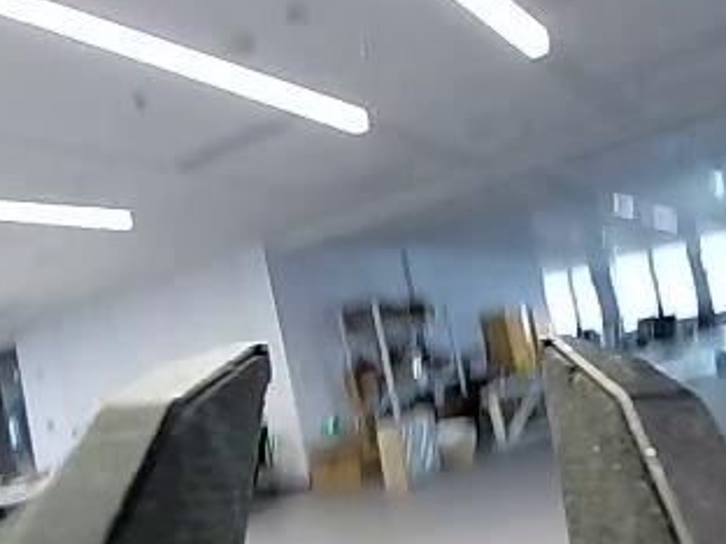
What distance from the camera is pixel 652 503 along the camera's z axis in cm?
6.0

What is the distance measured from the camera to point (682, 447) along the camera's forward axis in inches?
2.55

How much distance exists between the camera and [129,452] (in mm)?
65

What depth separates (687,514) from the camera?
0.058 meters

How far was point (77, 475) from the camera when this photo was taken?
2.53 inches

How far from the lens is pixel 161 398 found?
7.3 centimetres

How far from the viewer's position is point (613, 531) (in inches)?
2.72

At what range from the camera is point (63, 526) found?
2.35 inches
